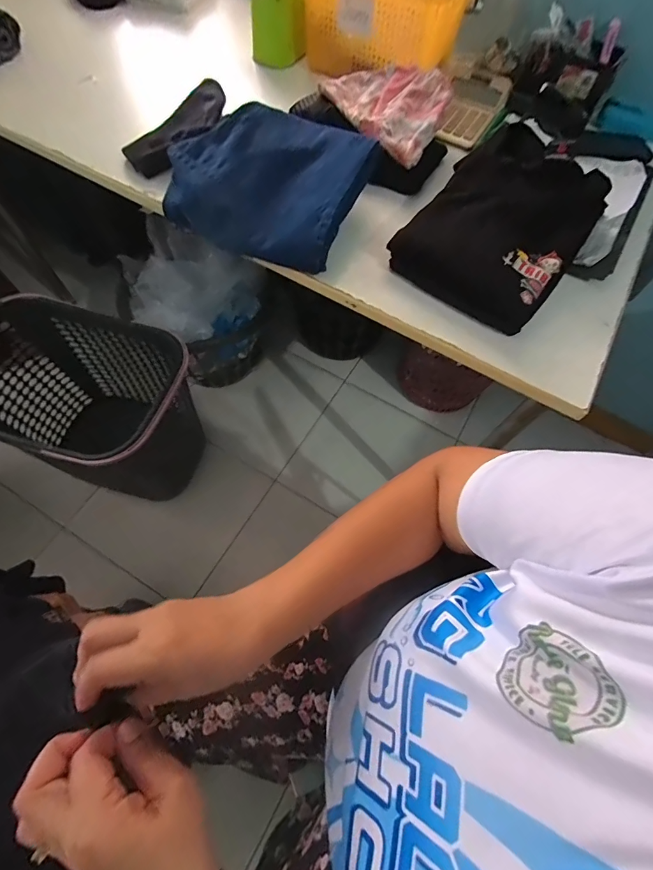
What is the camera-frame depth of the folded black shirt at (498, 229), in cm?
52.0
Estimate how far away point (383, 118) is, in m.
0.57
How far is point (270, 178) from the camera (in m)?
0.49
